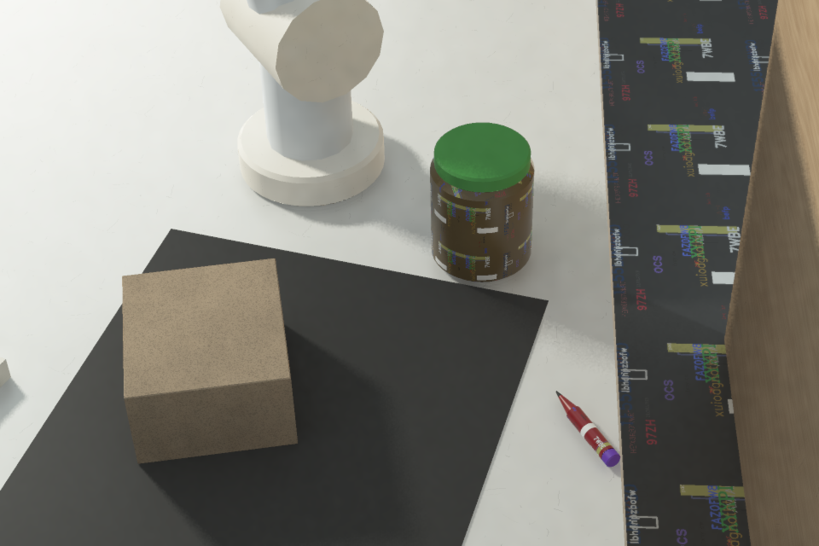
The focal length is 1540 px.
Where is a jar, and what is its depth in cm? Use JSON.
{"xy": [481, 201], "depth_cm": 129.0}
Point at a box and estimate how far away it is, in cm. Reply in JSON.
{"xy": [206, 361], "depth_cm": 118.6}
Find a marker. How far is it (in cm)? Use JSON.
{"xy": [589, 432], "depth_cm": 120.8}
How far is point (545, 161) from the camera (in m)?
1.486
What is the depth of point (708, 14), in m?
2.978
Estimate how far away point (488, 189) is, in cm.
128.6
